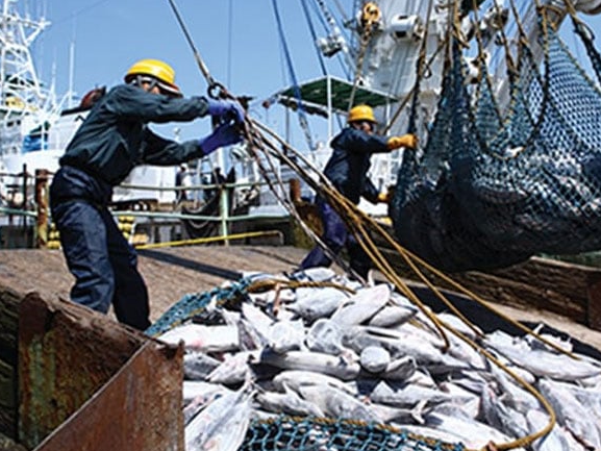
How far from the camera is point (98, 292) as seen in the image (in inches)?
123

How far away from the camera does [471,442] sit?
192 cm

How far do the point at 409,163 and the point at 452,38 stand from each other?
3.06ft

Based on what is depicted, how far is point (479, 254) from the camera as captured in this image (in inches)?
155

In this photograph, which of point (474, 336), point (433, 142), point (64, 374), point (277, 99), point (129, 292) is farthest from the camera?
point (277, 99)

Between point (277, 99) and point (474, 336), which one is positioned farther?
point (277, 99)

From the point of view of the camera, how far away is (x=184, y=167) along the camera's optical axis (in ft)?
59.7

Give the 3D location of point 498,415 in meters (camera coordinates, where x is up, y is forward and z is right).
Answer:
(-0.68, 2.15, 0.71)

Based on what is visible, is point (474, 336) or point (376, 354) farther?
point (474, 336)

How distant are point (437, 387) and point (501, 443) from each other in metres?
0.45

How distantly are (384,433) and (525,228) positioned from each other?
78.7 inches

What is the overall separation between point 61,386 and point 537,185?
2.64 meters

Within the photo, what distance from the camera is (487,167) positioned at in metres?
3.56

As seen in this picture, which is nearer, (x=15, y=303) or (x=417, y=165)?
(x=15, y=303)

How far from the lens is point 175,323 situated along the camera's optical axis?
2.75 metres

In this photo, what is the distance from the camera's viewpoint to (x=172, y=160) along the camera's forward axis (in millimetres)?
3714

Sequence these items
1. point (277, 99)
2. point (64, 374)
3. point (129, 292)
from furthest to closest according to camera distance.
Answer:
point (277, 99) > point (129, 292) > point (64, 374)

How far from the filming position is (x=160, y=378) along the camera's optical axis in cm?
154

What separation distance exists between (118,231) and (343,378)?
1.84 m

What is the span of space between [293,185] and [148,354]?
569 cm

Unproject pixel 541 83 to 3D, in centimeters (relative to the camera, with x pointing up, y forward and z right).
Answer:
(85, 356, 145)

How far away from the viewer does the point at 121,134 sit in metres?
3.28

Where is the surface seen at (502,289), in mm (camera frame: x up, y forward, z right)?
(-528, 4932, 1677)
